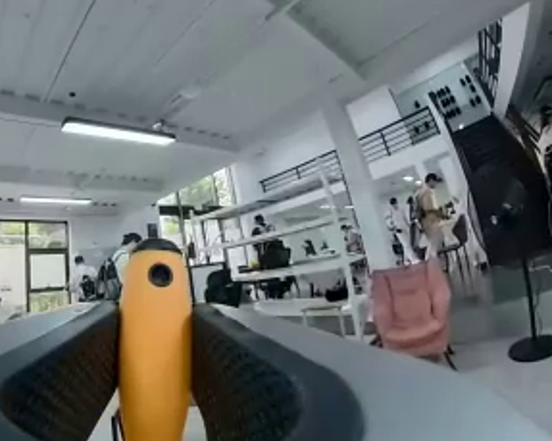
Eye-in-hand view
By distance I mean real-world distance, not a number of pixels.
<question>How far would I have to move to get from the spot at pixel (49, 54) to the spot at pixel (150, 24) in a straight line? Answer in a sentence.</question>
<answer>My estimate is 0.86 m.</answer>
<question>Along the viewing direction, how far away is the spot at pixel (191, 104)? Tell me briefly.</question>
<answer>Looks like 2.88 m.</answer>
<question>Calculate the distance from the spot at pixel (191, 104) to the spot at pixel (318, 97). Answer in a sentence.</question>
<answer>I get 1.46 m.</answer>
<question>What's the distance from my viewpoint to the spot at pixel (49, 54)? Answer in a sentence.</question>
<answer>The spot at pixel (49, 54) sits about 1.49 m away.</answer>
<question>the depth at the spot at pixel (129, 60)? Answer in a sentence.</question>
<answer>The camera is 1.92 m from the spot at pixel (129, 60).</answer>
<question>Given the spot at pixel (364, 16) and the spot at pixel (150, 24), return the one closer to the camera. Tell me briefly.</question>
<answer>the spot at pixel (150, 24)</answer>
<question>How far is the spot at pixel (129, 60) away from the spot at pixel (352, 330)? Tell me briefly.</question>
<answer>Roughly 3.21 m.</answer>
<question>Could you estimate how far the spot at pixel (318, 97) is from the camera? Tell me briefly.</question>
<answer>Around 3.30 m.</answer>
